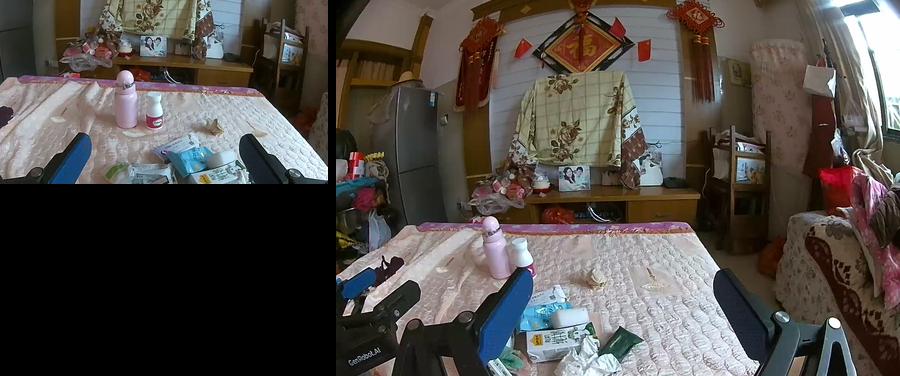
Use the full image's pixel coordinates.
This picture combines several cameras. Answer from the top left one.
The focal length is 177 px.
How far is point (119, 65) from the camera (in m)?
1.559
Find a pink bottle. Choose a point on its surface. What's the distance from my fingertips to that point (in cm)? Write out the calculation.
Where the fingertips would meet: at (164, 133), depth ≈ 13.1 cm
Pink bottle: at (126, 101), depth ≈ 48.2 cm
Forward = object depth - fingertip depth = 48.2 - 13.1 = 35.1 cm
Right of the fingertips ≈ -10.6 cm
Down from the fingertips ≈ 0.3 cm
Total distance = √(forward² + right² + down²) = √(35.1² + (-10.6)² + 0.3²) = 36.7 cm
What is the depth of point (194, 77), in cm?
161.0
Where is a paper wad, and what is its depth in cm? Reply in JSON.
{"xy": [215, 126], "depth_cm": 49.3}
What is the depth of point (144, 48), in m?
1.678
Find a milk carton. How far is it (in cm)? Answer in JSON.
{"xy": [212, 180], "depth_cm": 29.6}
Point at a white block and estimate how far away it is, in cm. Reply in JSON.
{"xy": [221, 158], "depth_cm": 32.5}
